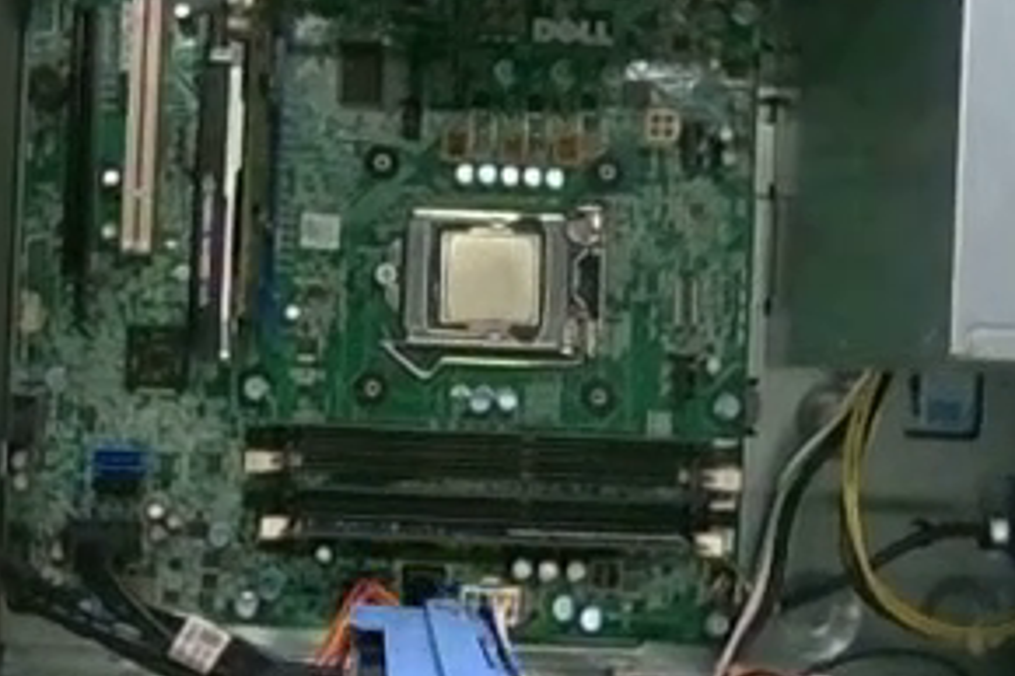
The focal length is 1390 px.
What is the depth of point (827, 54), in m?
0.429
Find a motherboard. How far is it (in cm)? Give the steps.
Location: (383, 306)
Opposite edges: (23, 247), (750, 286)
Apparent size = √((750 - 23)² + (286 - 247)²) = 728 px
Real size ≈ 24.4 cm
Distance from the camera = focal length × real size / apparent size = 1390 × 24.4 / 728 = 46.6 cm
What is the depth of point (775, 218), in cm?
47.2
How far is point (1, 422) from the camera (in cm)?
45.6
